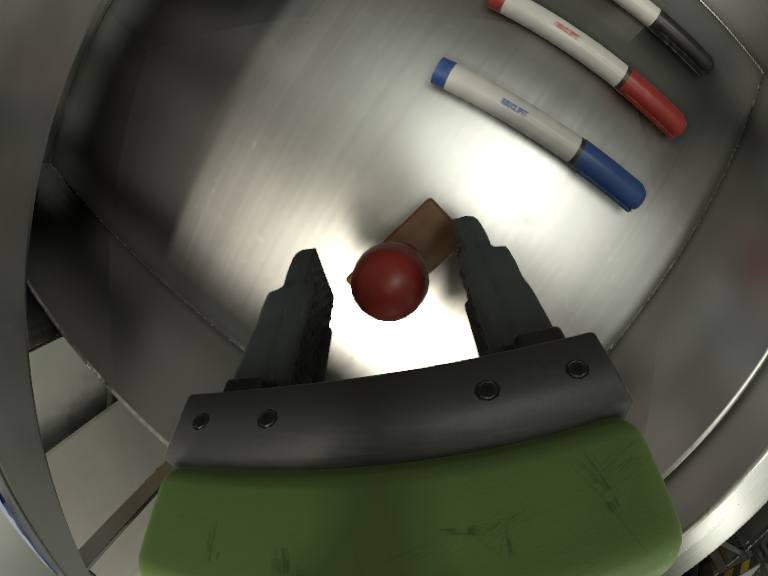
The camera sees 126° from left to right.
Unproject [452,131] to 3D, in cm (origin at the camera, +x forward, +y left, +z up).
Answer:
(17.9, -3.8, 8.7)

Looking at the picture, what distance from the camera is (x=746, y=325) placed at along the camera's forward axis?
3.83 inches

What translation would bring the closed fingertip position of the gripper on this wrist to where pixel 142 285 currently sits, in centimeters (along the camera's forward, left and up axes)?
(6.9, 18.6, -1.0)

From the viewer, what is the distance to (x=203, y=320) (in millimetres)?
239

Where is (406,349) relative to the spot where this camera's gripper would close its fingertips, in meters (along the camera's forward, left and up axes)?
(0.065, -0.012, -0.051)

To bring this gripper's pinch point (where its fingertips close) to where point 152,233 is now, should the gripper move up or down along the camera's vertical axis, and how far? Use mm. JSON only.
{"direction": "up", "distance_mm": 31}

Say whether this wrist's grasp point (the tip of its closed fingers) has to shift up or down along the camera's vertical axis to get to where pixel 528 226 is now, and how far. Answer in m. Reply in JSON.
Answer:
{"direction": "up", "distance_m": 0.023}

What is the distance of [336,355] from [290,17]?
228 millimetres

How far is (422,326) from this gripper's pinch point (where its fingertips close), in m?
0.072

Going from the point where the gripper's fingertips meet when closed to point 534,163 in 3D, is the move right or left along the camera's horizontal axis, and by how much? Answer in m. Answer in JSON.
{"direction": "right", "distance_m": 0.082}

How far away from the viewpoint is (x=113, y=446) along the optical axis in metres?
0.943

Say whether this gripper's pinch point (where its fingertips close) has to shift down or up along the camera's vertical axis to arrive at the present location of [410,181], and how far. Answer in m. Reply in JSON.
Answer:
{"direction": "up", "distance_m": 0.048}

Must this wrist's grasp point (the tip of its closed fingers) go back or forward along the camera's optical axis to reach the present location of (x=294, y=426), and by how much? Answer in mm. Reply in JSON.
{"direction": "back", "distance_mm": 91}

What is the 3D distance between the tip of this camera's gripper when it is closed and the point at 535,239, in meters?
0.092

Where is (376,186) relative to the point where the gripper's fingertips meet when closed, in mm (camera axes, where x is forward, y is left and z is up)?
(42, 7, 46)

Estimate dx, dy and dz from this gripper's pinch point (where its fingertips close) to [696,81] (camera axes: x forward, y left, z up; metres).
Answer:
(-0.018, -0.204, 0.124)

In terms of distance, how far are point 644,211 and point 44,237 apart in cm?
42.0

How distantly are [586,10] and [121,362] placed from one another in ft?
1.150

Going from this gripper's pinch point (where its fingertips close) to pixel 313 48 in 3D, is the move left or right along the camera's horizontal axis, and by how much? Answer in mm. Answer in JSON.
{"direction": "left", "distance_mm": 46}

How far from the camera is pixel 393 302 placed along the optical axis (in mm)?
127
